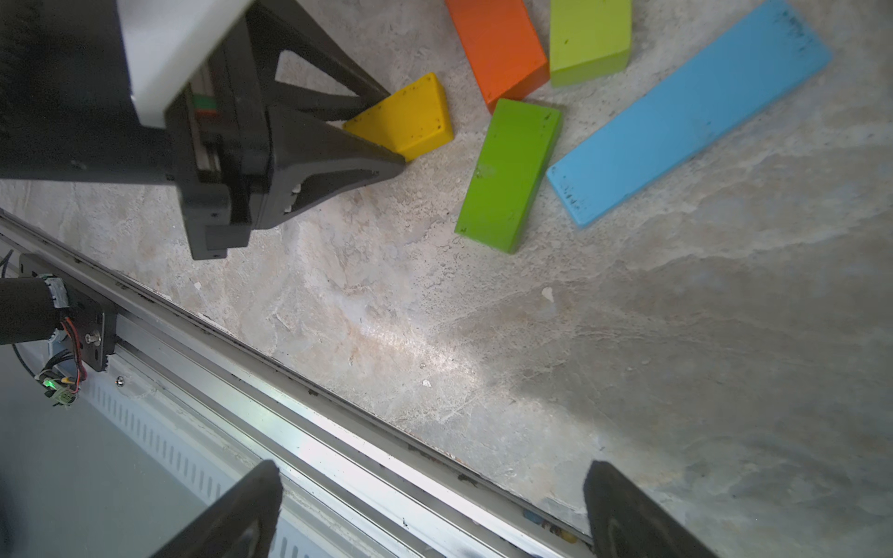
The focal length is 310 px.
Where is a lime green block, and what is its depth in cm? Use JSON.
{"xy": [522, 134], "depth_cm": 14.0}
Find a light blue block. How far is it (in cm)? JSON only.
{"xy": [770, 51], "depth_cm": 10.7}
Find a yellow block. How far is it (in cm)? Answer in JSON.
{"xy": [407, 124], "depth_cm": 16.2}
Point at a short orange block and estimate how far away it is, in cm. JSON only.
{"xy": [494, 28], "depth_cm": 13.9}
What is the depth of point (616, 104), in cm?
13.6
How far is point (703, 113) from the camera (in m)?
0.114
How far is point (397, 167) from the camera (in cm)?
17.1
